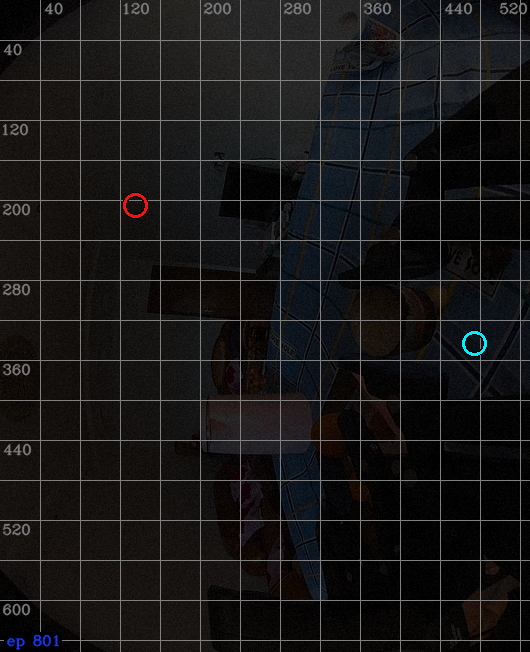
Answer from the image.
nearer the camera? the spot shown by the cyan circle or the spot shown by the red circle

The spot shown by the cyan circle.

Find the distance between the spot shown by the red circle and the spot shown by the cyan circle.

Approx. 282.1 cm.

